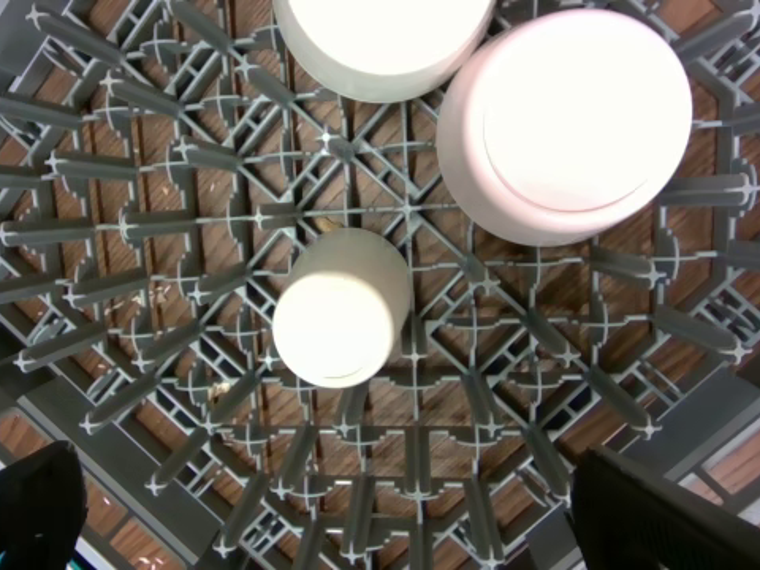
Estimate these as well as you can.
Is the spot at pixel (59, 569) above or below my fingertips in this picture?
The spot at pixel (59, 569) appears below the fingertips in the picture.
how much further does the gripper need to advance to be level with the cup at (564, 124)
Still 162 millimeters.
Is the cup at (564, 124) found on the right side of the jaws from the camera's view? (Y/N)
Y
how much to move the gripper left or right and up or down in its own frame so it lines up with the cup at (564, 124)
The gripper should go 104 millimeters to the right and 41 millimeters up.
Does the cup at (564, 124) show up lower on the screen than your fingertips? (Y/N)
N.
